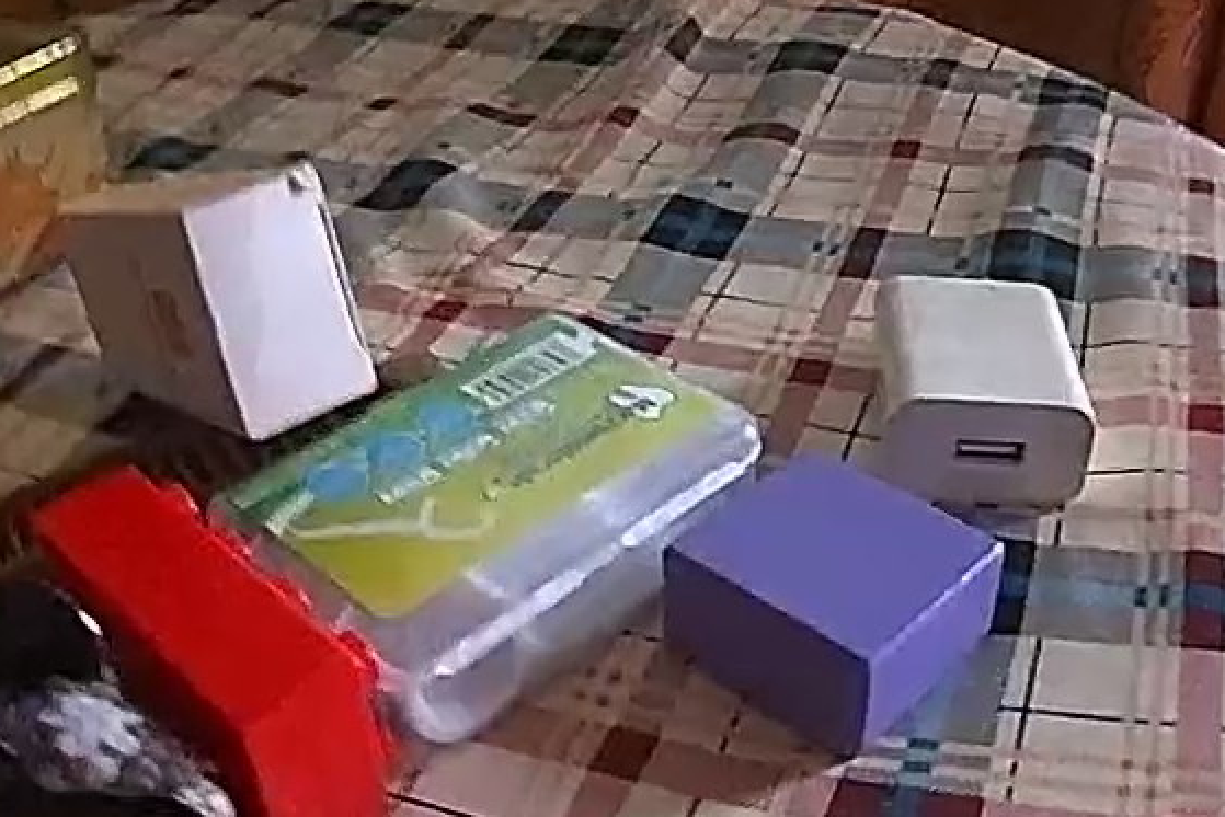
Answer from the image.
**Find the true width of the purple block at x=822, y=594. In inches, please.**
1.7 inches

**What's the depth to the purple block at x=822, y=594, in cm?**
19.3 centimetres

